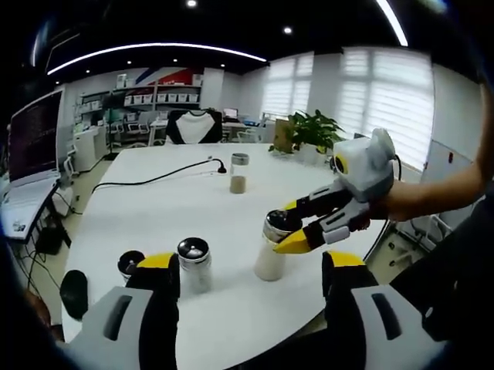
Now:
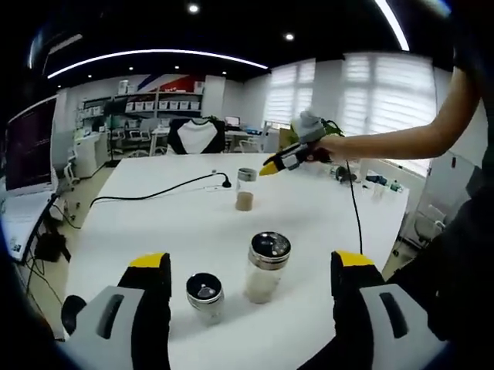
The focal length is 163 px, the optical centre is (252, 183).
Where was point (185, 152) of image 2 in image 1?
[183, 142]
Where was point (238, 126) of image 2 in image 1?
[236, 118]
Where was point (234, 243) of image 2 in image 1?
[226, 221]
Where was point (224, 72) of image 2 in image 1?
[222, 65]
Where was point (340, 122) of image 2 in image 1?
[337, 114]
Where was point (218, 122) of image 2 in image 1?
[216, 113]
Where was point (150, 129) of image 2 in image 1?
[148, 122]
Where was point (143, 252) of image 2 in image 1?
[141, 229]
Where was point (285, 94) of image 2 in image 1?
[283, 87]
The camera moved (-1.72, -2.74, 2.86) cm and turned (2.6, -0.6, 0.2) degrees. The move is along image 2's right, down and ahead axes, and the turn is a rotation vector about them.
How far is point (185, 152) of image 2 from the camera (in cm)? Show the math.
Match in image 1: (183, 142)
Lens distortion: too large to triangulate
Depth by eye ≈ 115.3 cm
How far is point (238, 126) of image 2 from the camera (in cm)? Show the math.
Match in image 1: (236, 118)
Lens distortion: small
With the camera's turn undone = (236, 118) rotated by (-2.6, 0.6, -0.2) degrees = (238, 127)
Disparity in y = 127 - 126 = 1 px, too small to triangulate
Depth by eye ≈ 335.7 cm
